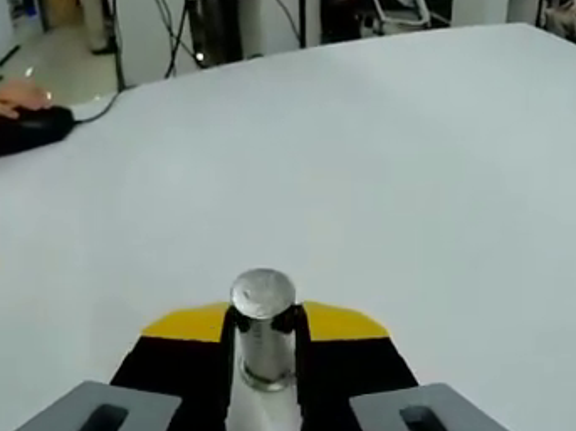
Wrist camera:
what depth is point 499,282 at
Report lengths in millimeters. Looks like 175 millimeters.
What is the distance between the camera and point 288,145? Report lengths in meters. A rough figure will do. 0.28 meters or so.
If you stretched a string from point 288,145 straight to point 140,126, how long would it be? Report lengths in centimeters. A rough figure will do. About 14 centimeters apart.
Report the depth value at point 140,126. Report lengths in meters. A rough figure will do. Somewhere near 0.30 meters.
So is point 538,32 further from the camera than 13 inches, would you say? Yes
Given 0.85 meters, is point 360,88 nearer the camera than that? Yes
